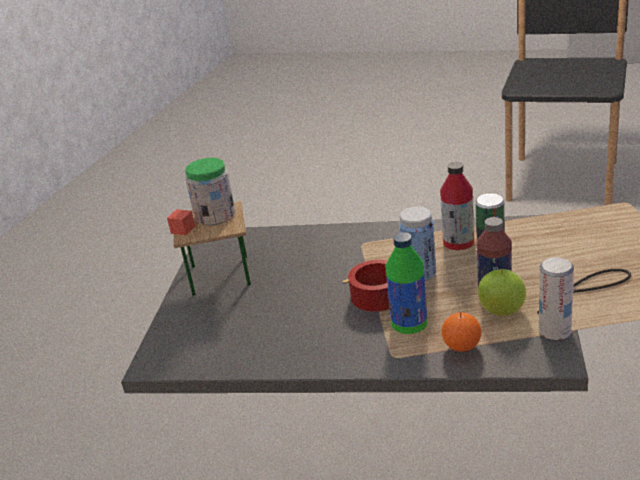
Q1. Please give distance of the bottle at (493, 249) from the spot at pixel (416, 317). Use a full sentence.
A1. The distance from the bottle at (493, 249) to the spot at pixel (416, 317) is 0.18 metres.

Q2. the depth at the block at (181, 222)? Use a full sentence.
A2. The block at (181, 222) is at a depth of 1.53 metres.

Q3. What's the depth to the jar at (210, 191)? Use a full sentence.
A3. The estimated depth of the jar at (210, 191) from the camera is 1.52 metres.

